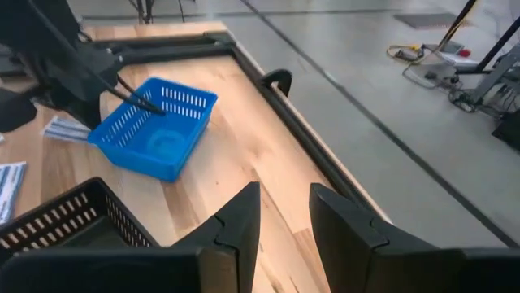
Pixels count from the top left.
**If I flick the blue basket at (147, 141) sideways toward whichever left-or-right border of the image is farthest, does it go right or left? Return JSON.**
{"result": "right"}

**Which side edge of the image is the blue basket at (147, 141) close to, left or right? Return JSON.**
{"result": "left"}

